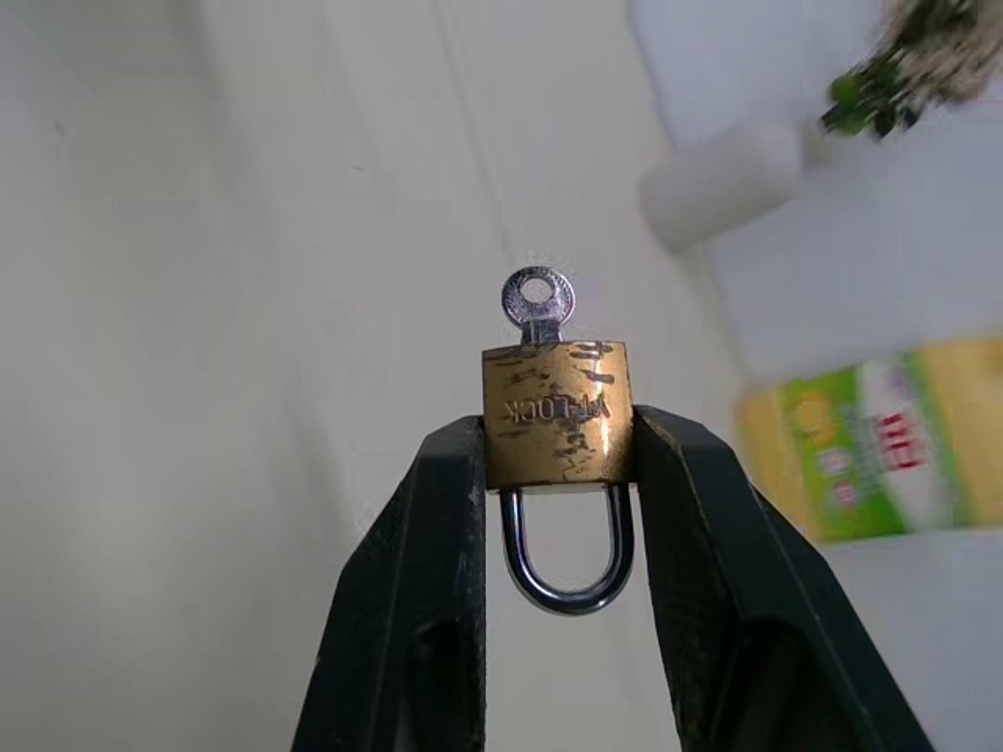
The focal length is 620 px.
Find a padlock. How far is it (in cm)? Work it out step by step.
Pixel: (558, 408)
Opposite edges: (553, 272), (565, 613)
Span in the image = √((565 - 553)² + (613 - 272)²) = 341 px
True span ≈ 5.3 cm
Distance = focal length × true span / span in the image = 620 × 5.3 / 341 = 9.6 cm
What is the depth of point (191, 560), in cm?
14.7
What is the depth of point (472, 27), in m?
0.351
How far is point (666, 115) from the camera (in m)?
0.633
